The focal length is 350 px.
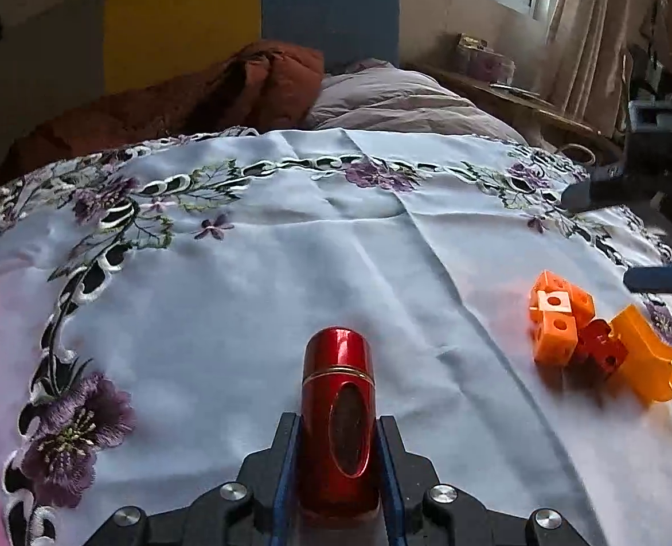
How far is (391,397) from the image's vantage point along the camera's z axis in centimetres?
13.7

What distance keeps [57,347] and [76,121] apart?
2.095 feet

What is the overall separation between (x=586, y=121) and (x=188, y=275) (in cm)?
179.2

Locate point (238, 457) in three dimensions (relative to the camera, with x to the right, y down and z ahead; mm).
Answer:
(-35, 64, 109)

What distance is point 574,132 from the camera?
3.091 feet

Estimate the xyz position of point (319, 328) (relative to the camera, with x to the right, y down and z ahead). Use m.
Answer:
(-0.008, 0.026, 0.162)

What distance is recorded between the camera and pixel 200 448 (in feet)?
0.358

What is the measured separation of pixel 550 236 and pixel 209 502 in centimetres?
31.4

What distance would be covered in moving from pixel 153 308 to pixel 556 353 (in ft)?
0.676

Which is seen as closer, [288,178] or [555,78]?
[288,178]

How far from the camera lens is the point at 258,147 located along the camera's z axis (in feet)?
1.096

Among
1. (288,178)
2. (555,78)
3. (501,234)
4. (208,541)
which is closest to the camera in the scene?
(208,541)

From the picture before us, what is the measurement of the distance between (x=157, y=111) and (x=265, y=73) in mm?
200

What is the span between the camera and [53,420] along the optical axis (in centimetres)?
10.4

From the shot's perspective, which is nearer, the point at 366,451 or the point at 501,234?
the point at 366,451

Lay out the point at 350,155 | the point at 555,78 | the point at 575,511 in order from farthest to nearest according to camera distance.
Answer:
the point at 555,78
the point at 350,155
the point at 575,511

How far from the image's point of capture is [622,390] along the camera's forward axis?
0.148m

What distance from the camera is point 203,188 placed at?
258 millimetres

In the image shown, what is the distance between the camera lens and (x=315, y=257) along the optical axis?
0.203 metres

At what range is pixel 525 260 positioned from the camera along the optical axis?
9.24 inches

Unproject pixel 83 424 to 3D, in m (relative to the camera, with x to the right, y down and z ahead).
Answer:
(-0.103, 0.056, 0.106)

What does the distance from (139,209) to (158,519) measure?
8.92 inches
